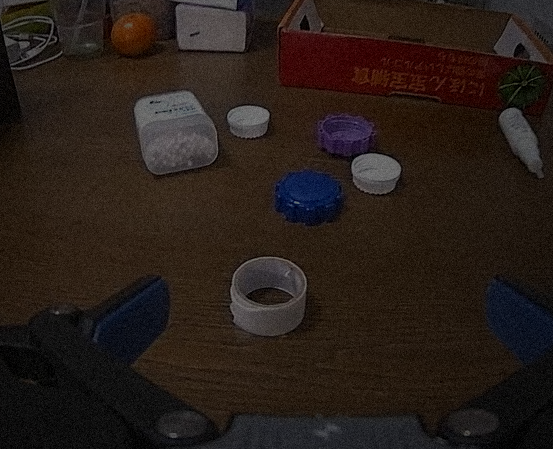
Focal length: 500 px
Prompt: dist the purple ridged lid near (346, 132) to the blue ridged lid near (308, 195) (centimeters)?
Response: 11.7 centimetres

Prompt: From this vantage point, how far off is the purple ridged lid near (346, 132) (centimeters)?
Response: 46.5 centimetres

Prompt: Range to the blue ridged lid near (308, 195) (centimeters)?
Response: 37.8 centimetres

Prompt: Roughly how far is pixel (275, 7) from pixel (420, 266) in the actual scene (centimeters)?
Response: 343.5 centimetres

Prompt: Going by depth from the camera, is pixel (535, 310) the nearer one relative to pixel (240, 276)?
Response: yep

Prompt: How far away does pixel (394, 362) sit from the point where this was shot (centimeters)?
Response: 28.2 centimetres

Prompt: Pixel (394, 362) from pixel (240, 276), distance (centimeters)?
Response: 10.6 centimetres

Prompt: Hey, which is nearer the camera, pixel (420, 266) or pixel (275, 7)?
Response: pixel (420, 266)

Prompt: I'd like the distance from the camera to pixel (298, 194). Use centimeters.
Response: 38.0 centimetres

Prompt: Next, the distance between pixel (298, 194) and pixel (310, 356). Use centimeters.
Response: 13.7 centimetres

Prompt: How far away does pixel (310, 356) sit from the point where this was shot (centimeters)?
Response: 28.7 centimetres

